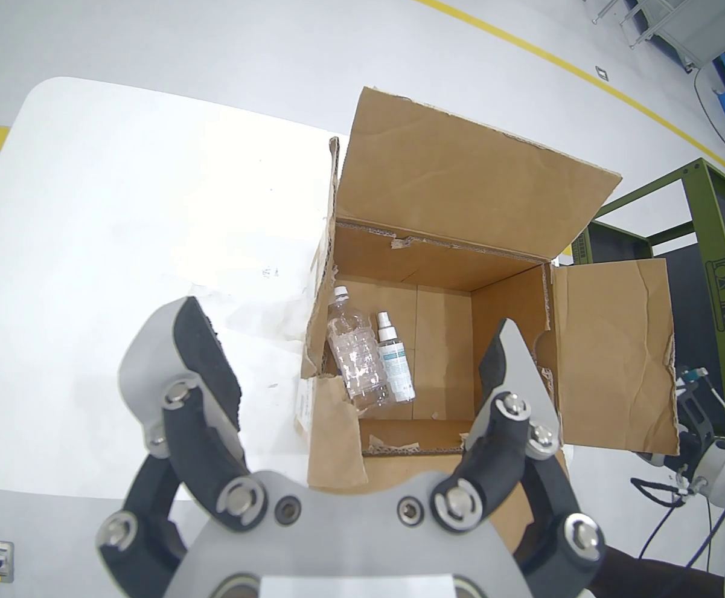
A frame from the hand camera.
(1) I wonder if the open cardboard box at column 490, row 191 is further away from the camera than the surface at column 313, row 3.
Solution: No
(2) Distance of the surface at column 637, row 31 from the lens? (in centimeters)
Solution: About 274.8 centimeters
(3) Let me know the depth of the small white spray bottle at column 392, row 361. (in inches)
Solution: About 16.9 inches
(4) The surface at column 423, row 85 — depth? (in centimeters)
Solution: About 150.1 centimeters
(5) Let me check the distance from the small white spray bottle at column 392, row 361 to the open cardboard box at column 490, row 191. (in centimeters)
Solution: About 25.6 centimeters
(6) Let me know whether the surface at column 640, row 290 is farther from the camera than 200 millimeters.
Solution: Yes
